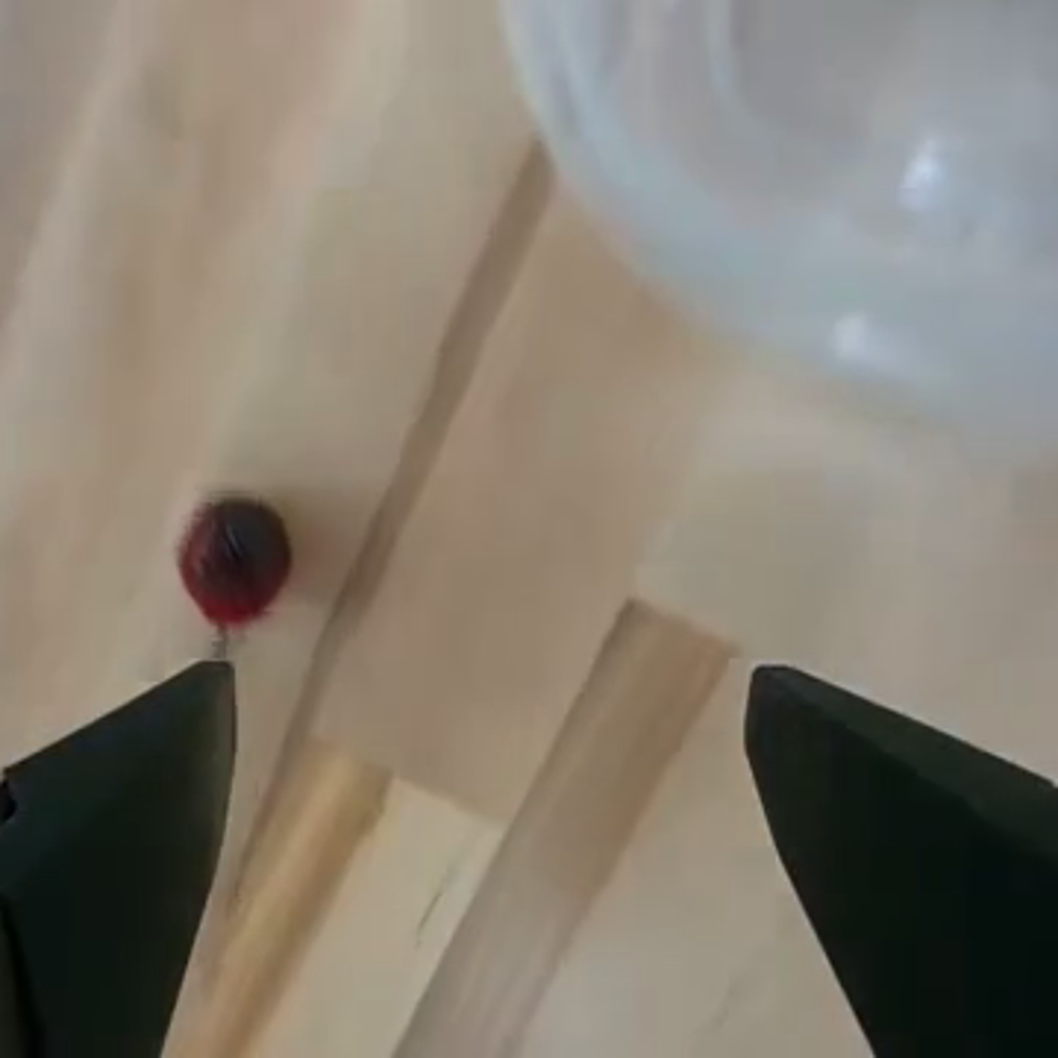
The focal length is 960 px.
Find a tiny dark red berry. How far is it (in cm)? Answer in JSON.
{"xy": [230, 553], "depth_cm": 21.4}
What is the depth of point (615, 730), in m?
0.214
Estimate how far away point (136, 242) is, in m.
0.221
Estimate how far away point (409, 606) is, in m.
0.219
